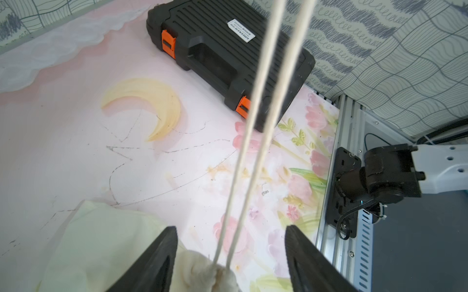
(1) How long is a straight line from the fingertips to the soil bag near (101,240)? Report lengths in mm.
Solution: 265
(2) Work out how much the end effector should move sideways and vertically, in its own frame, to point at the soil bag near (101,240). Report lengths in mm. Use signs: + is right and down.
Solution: (-197, 150)
